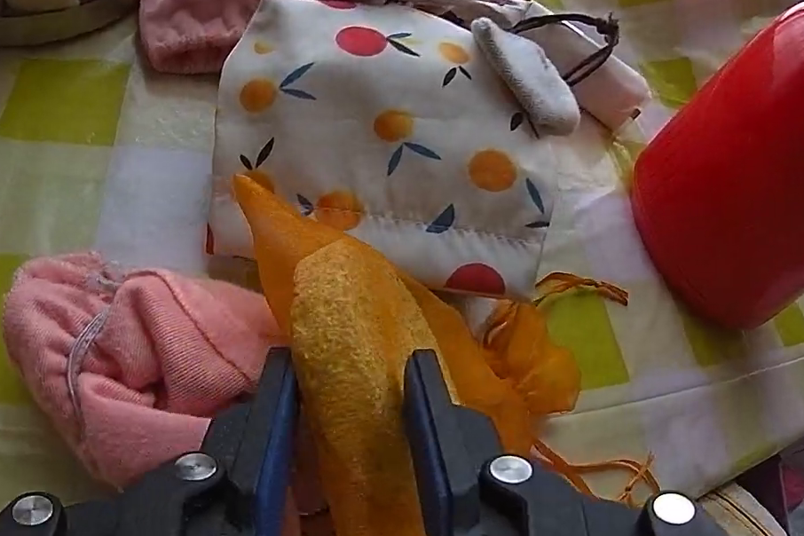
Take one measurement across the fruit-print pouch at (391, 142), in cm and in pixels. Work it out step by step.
Real size ≈ 12.7 cm
Endpoints: (216, 114), (551, 168)
Size in pixels = √((551 - 216)² + (168 - 114)²) = 339 px
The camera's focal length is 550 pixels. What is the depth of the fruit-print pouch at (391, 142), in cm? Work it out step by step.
Distance = focal length × real size / size in pixels = 550 × 12.7 / 339 = 20.6 cm
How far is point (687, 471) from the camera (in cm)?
19.8
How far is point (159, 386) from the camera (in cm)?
12.7
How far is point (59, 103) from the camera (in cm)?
21.8
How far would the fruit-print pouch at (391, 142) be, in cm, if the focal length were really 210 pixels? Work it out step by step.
Distance = focal length × real size / size in pixels = 210 × 12.7 / 339 = 7.9 cm
